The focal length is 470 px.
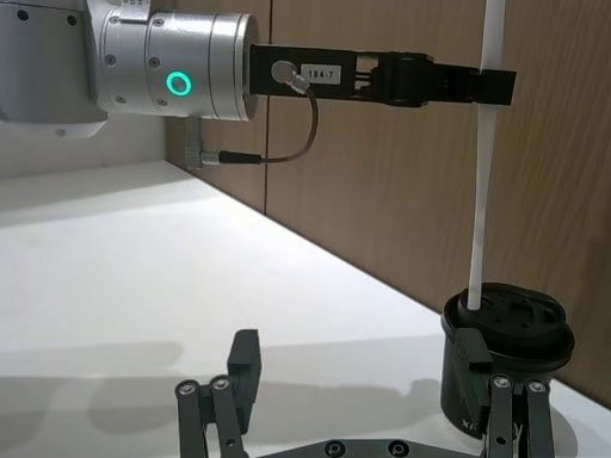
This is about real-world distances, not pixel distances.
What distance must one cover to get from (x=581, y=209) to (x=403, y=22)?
254mm

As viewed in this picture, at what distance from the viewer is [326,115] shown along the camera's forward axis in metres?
0.597

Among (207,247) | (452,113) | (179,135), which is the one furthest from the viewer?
(179,135)

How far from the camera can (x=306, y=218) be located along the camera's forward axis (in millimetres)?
674

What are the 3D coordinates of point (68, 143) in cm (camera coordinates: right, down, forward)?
(-45.2, -16.3, 91.9)

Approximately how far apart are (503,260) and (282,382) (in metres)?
0.236

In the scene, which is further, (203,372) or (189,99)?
(203,372)

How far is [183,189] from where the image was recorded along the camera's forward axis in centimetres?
85.0

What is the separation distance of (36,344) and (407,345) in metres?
0.349

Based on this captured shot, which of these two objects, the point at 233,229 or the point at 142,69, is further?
the point at 233,229

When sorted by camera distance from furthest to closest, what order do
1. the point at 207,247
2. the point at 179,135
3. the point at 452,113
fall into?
the point at 179,135, the point at 207,247, the point at 452,113

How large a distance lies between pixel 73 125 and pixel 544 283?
15.25 inches

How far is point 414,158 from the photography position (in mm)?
498

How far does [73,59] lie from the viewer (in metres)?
0.251

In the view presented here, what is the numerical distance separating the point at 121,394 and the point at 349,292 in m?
0.268

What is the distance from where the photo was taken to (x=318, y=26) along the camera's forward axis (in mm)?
580

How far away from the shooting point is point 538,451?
124mm

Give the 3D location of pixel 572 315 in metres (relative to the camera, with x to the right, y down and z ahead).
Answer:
(0.234, 0.076, 0.396)

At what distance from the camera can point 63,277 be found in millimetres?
548

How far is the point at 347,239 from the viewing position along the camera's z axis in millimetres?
611

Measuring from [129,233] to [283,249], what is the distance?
21.9 cm

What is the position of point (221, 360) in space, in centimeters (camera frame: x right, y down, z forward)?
(-7.6, 12.0, 42.5)

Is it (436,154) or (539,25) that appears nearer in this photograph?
(539,25)
